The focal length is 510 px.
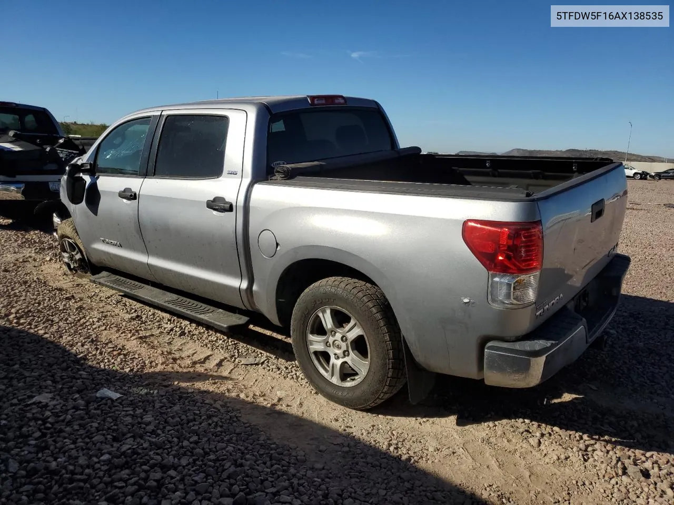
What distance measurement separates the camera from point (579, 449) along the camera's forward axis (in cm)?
290

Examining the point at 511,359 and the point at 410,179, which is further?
the point at 410,179

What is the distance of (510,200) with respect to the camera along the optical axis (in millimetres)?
2436

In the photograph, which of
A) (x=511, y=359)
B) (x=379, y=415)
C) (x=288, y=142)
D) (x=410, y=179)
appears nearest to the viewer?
(x=511, y=359)

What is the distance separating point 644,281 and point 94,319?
237 inches

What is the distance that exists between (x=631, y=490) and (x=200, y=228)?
3157mm

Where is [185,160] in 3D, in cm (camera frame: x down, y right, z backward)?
(-74, -123, -410)

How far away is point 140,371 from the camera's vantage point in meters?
3.77

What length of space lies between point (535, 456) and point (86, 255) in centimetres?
475

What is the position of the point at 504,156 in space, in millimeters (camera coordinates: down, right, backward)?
(-856, 1494, -4520)

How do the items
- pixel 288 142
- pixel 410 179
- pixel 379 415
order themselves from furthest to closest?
pixel 410 179, pixel 288 142, pixel 379 415

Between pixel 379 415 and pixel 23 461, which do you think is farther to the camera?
pixel 379 415

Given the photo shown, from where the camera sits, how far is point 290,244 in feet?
10.8

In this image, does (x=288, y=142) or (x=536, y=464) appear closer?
(x=536, y=464)

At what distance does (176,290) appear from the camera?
4699 millimetres

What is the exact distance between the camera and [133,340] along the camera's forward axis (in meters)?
4.32

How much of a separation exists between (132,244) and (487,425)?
3.36 meters

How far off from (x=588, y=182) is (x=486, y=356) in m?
1.27

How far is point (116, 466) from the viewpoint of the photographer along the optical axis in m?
2.60

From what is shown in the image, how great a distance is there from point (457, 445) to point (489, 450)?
0.59 ft

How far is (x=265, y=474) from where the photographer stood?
8.55ft

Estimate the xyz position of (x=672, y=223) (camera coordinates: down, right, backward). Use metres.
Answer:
(-0.66, 7.59, -11.49)

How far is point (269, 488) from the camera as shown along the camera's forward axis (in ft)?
8.20
